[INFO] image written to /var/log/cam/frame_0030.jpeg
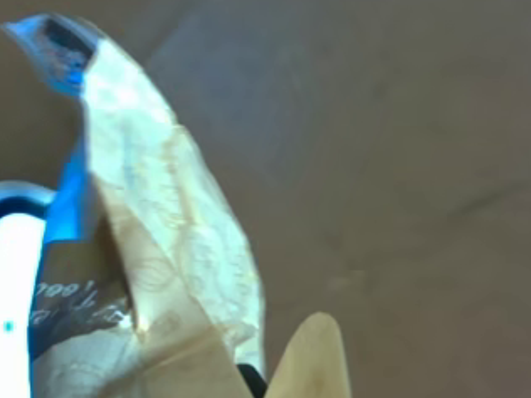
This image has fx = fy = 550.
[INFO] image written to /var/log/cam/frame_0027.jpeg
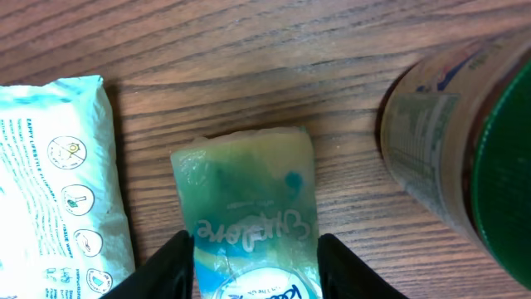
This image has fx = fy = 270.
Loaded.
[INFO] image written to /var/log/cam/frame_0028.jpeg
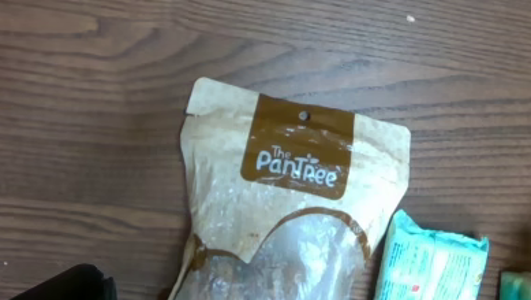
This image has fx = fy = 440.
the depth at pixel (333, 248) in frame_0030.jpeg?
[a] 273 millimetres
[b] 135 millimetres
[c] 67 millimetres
a
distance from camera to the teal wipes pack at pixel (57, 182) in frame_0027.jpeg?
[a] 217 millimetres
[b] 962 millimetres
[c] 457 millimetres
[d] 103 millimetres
d
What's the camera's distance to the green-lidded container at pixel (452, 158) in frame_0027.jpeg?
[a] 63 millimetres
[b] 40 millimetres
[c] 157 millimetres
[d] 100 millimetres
a
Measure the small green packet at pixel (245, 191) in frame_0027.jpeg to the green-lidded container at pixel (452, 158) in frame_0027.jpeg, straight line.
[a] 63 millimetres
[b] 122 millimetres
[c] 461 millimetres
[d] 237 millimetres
a
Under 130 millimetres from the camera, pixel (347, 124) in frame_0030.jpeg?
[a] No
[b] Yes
a
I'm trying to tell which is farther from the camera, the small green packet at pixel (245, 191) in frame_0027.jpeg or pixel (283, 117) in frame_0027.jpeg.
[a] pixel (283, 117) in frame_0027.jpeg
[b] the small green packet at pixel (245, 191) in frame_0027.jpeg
a
